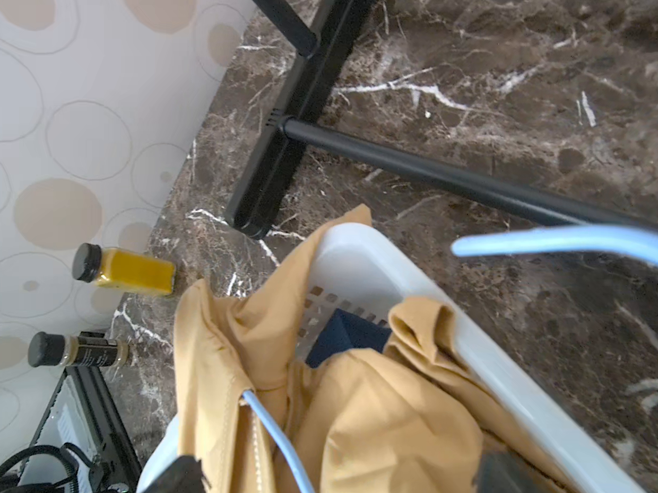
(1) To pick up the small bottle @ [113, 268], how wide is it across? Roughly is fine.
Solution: 4 cm.
